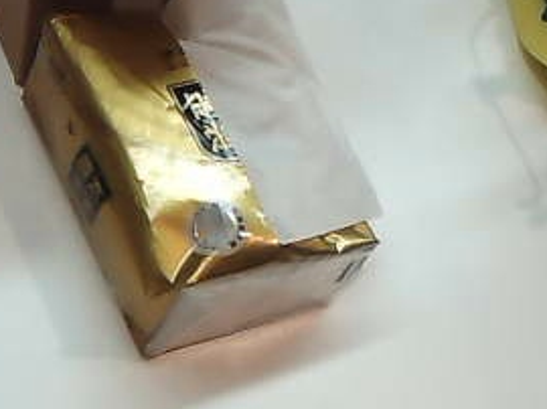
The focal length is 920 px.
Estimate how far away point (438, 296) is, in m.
0.46
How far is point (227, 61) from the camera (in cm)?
38.9
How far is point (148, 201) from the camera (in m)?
0.35
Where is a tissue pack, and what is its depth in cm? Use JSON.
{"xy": [199, 266], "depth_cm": 34.5}
